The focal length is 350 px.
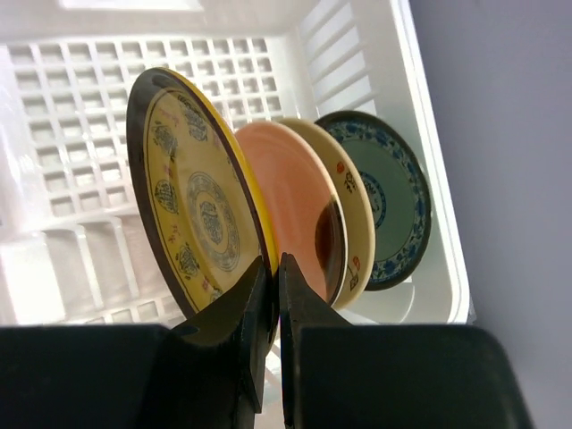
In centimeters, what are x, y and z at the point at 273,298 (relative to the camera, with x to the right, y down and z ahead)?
(-0.4, 2.2, 9.7)

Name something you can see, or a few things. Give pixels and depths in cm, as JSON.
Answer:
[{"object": "orange-red plate", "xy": [290, 197], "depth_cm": 24.1}, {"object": "tan patterned plate", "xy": [192, 197], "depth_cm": 20.1}, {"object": "teal-blue patterned plate", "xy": [394, 201], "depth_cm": 26.8}, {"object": "cream plate", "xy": [349, 192], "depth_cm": 21.4}]

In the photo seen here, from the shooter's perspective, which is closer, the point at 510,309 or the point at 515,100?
the point at 515,100

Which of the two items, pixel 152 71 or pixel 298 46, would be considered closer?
pixel 152 71

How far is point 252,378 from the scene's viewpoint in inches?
2.74

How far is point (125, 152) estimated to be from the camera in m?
0.289

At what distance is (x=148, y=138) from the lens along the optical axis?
0.203m

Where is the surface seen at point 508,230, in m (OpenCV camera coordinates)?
(0.271, 0.016, 0.428)

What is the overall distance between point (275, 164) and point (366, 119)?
7.8 centimetres

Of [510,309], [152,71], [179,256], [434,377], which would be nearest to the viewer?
[434,377]

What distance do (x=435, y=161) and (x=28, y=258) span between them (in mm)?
280

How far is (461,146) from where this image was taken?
45.1cm

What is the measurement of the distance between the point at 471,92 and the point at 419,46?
0.318 feet

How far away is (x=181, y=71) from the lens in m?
0.314

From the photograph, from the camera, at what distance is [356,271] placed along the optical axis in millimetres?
221

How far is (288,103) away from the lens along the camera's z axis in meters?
0.356

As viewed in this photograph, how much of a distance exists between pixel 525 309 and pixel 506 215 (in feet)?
0.400

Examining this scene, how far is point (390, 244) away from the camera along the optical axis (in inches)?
10.87
